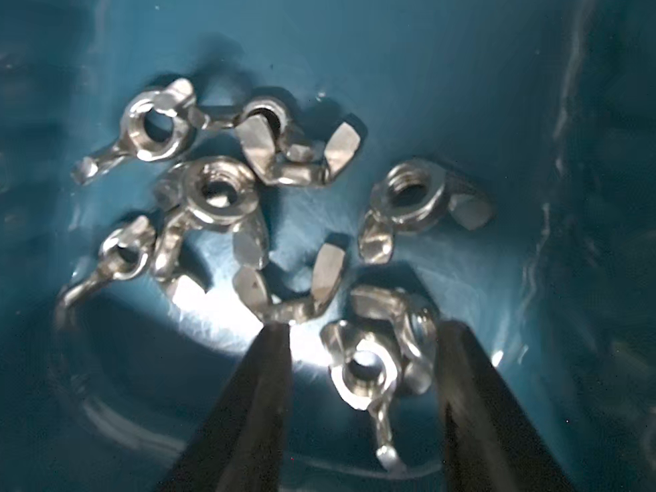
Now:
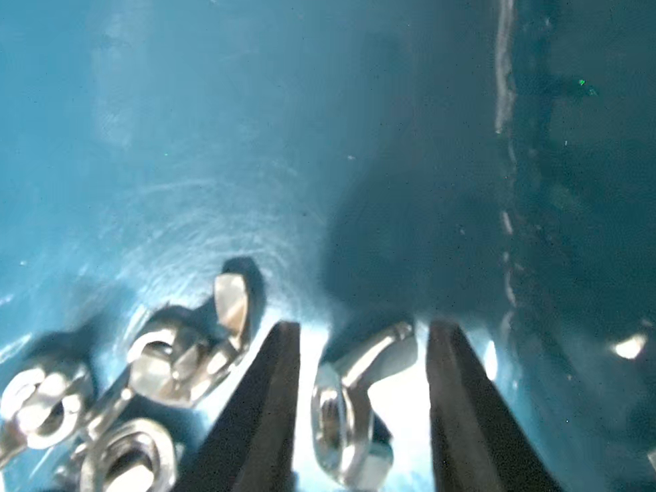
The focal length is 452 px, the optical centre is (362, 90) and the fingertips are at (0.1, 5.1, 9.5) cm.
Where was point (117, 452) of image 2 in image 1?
[209, 179]
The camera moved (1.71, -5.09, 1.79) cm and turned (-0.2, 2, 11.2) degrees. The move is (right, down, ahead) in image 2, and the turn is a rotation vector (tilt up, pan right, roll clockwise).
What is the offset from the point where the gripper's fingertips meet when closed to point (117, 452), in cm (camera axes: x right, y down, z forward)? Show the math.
Same point in image 1: (209, 179)
Lens distortion: small
Corrected for the turn = (209, 179) rotated by (0.2, -2, -11.2) degrees = (212, 208)
Parallax in y = 208 - 452 = -244 px
Pixels from centre = 208 - 90 = 118 px
Depth = (focal length · move down - pixels from centre · move ahead) / parallax = (452 · (-5.09) - 118 · 1.79) / (-244) = (-2300.68 - 211.22) / (-244) = -2511.9 / (-244) = 10.3 cm
Right of the camera ≈ -5.6 cm
Down from the camera ≈ 7.7 cm
From the fingertips = (right, down, depth) - fingertips = (-5.6, 7.7, 10.3) - (0.1, 5.1, 9.5) = (-5.7, 2.6, 0.8) cm
Between the fingers? no
